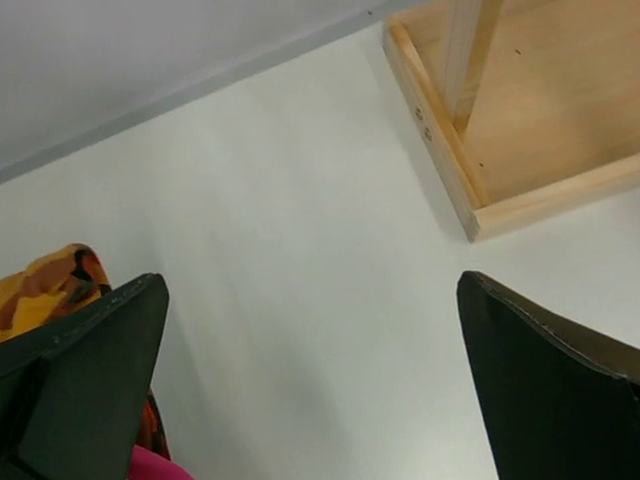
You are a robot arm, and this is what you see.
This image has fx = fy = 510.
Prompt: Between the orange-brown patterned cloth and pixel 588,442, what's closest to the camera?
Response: pixel 588,442

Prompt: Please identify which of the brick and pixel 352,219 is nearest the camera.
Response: brick not visible

